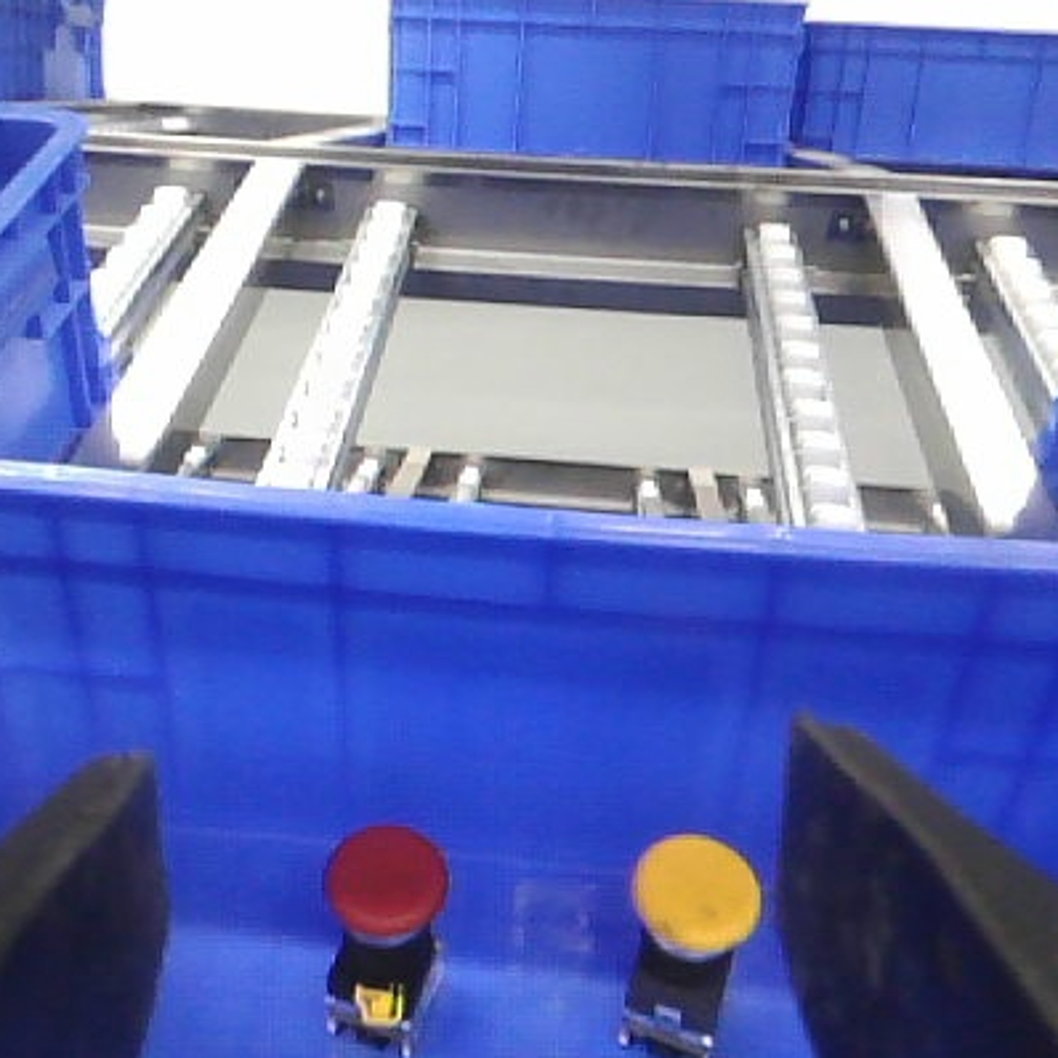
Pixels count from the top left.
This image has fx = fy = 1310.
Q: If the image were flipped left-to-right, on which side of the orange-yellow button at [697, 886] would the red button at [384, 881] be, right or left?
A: right
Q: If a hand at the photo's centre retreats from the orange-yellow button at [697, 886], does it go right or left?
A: left
